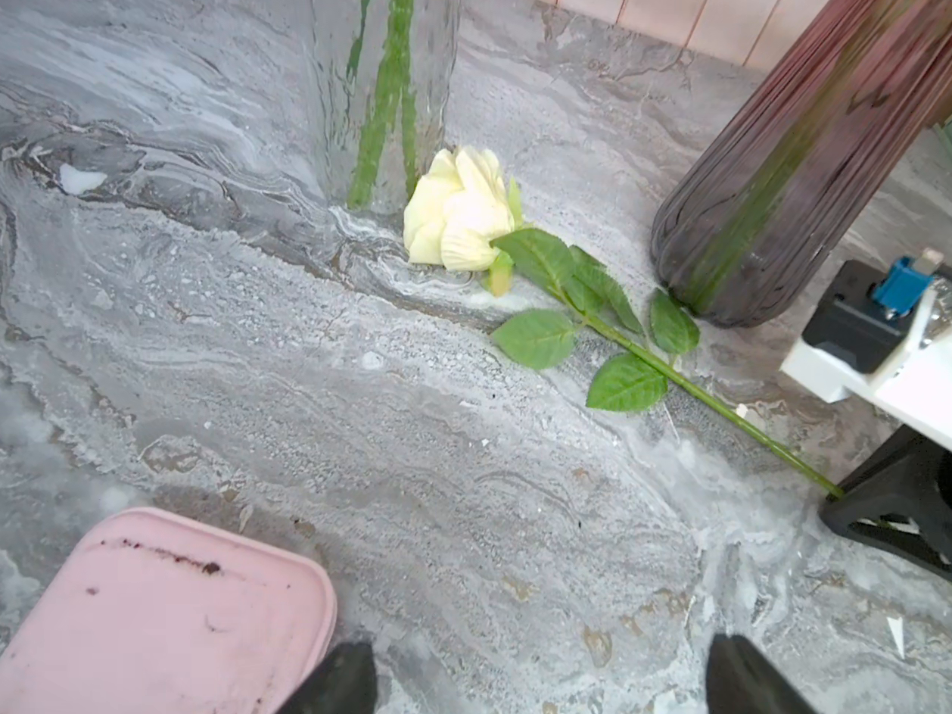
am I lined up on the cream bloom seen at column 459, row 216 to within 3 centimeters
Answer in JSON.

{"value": false}

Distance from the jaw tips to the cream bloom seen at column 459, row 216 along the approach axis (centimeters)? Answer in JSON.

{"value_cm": 21.7}

